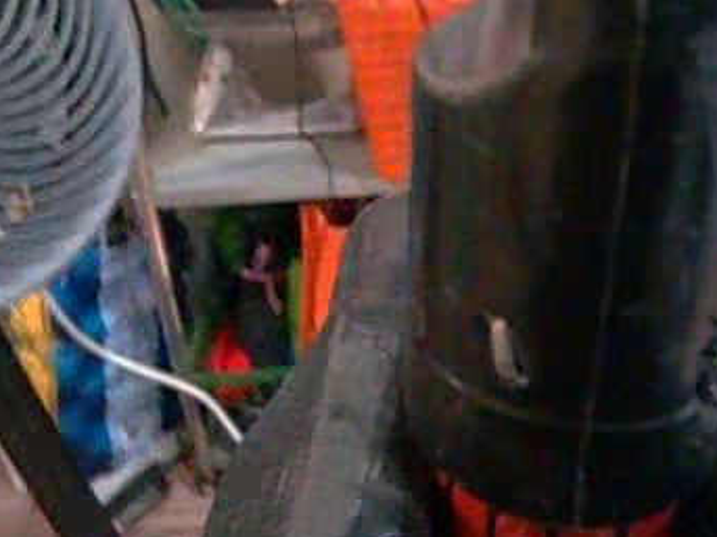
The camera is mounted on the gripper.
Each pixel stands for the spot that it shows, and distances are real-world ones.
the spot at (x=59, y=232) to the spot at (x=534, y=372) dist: 48.0 centimeters
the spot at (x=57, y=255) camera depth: 49.9 centimeters
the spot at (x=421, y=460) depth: 6.3 centimeters
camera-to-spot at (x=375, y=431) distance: 6.3 centimeters
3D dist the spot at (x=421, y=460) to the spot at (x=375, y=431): 0.4 centimeters
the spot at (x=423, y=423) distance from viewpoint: 6.3 centimeters
